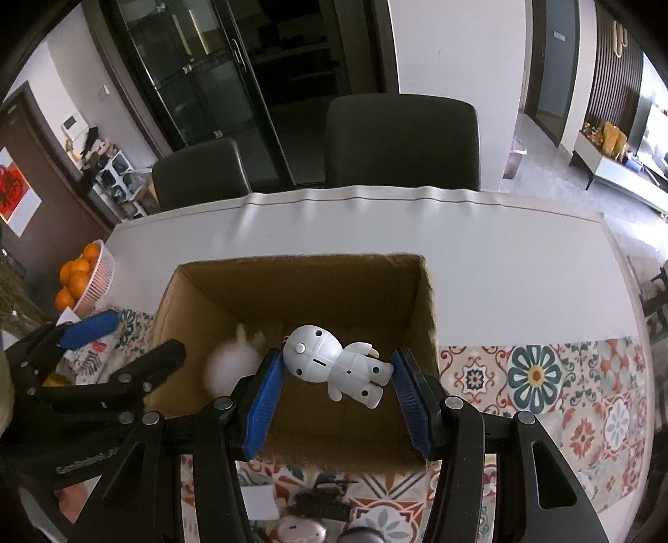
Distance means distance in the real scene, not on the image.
The direct distance between the spot at pixel (367,320) and the spot at pixel (322,369) works out to 7.2 inches.
The spot at pixel (322,369) sits 4.2 inches from the camera.
The vector from the spot at pixel (478,233) to the spot at pixel (168,214) has a length of 28.9 inches.
The distance of the spot at pixel (455,97) from the spot at pixel (279,502) is about 56.0 inches.
Of the spot at pixel (478,233) and the spot at pixel (511,287), the more distant from the viewpoint is the spot at pixel (478,233).
Seen from the camera, the spot at pixel (455,97) lies at a depth of 33.5 inches.
Between the spot at pixel (279,502) and the spot at pixel (168,214), the nearer to the camera turns out to be the spot at pixel (279,502).
Along the camera's viewing axis, the spot at pixel (367,320) is 11.2 inches out.
